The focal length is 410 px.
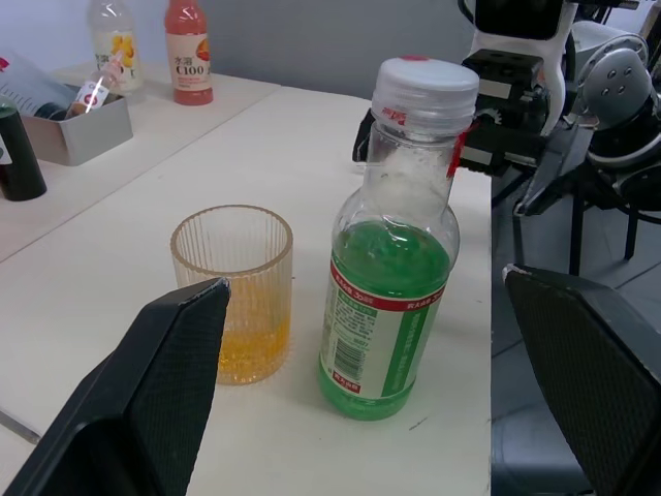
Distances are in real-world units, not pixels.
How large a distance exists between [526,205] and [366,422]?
156 millimetres

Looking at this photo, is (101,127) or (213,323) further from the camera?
(101,127)

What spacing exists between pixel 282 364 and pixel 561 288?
0.224 meters

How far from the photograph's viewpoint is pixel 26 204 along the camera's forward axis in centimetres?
40.0

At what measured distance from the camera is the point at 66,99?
19.66 inches

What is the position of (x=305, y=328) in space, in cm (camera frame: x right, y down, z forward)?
(-1.8, 6.1, 30.4)

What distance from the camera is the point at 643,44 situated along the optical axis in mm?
282

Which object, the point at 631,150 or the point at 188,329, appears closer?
the point at 188,329

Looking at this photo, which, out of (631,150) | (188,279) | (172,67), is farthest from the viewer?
(172,67)

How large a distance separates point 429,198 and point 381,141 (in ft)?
0.109

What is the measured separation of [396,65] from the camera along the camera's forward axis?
156 millimetres

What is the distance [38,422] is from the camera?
0.231 meters

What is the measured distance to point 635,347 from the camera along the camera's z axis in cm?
6.2

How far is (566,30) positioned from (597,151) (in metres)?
0.169

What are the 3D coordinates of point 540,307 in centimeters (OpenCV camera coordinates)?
(4.5, 1.3, 8.5)

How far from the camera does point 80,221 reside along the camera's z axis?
1.262ft

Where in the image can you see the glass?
(233,293)

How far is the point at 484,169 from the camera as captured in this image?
23.3cm
